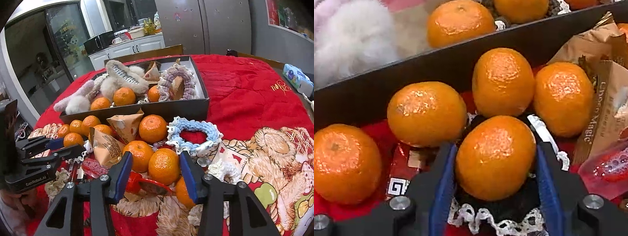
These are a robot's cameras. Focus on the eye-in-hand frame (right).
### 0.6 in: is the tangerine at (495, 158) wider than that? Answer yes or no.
Yes

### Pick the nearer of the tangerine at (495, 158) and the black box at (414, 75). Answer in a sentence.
Looking at the tangerine at (495, 158) and the black box at (414, 75), the camera sits closer to the tangerine.

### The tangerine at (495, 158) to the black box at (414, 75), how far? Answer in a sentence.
From the tangerine at (495, 158) to the black box at (414, 75) it is 0.063 m.

